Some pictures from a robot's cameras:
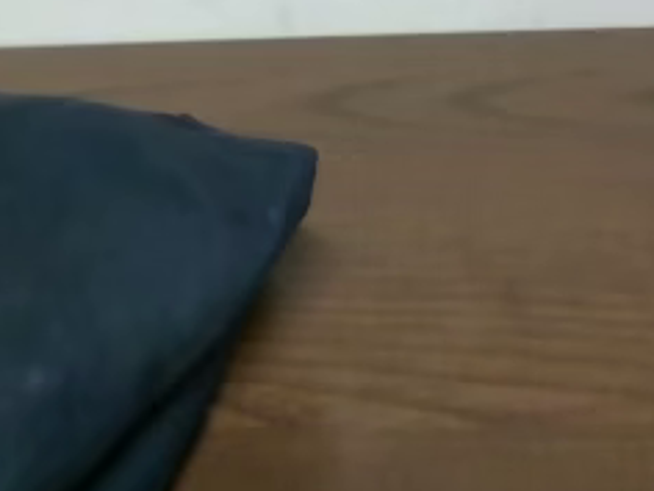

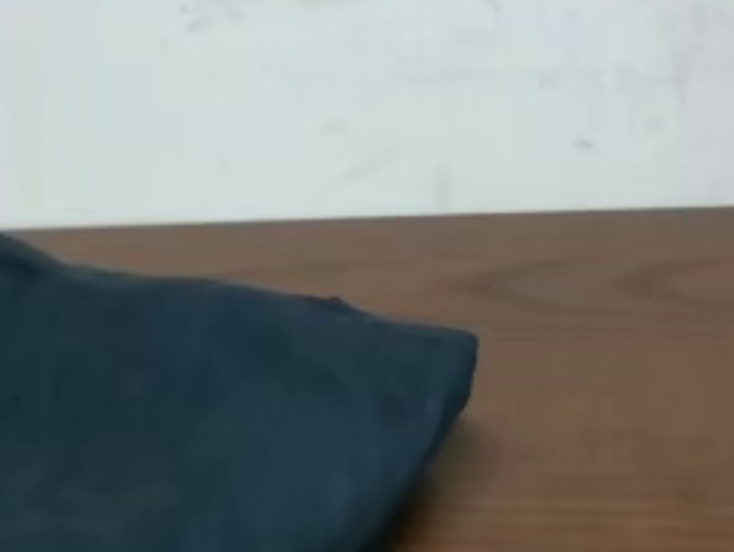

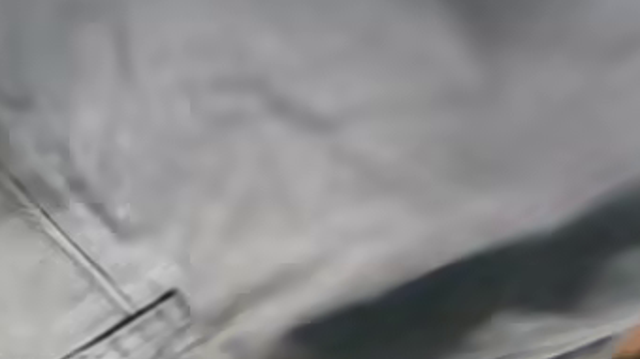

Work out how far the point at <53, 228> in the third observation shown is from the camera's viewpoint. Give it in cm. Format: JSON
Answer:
{"result_cm": 14.3}
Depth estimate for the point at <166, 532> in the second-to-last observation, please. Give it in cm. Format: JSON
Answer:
{"result_cm": 28.6}
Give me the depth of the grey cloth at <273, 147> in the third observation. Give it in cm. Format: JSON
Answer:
{"result_cm": 15.7}
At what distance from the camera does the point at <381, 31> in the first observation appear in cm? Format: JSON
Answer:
{"result_cm": 60.0}
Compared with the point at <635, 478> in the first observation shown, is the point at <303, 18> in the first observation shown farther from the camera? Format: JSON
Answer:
{"result": true}
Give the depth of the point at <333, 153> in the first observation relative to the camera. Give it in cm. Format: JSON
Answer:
{"result_cm": 48.1}
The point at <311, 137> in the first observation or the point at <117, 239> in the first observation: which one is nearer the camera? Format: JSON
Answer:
{"result": "point at <117, 239> in the first observation"}
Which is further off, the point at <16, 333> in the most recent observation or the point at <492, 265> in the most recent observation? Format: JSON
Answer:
{"result": "point at <492, 265> in the most recent observation"}
